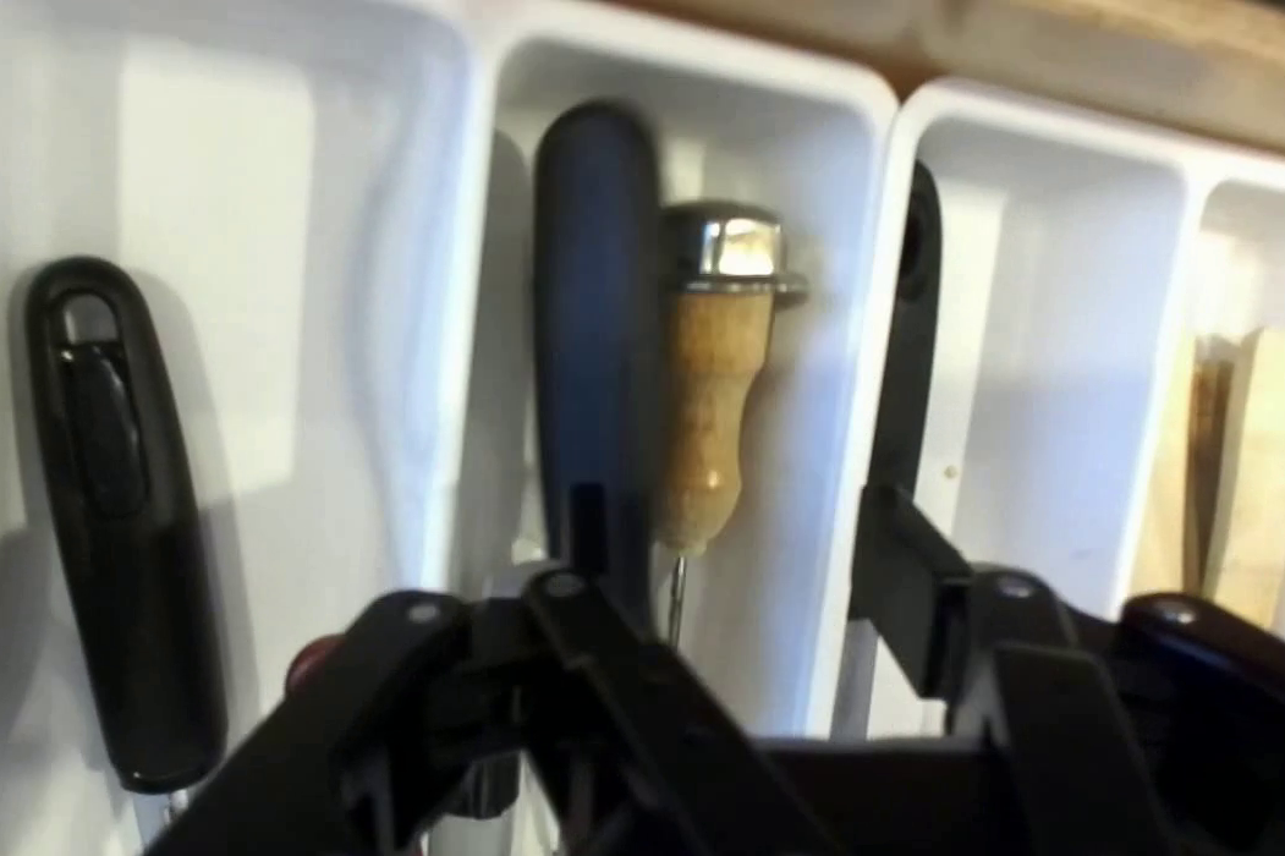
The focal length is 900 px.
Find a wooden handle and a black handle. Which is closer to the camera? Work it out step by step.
Wooden handle: pixel (714, 405), depth ≈ 20.1 cm
Black handle: pixel (591, 330), depth ≈ 17.5 cm
Depths: 17.5 < 20.1
Closer: black handle
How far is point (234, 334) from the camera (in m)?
0.207
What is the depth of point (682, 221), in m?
0.196
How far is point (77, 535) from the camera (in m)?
0.183
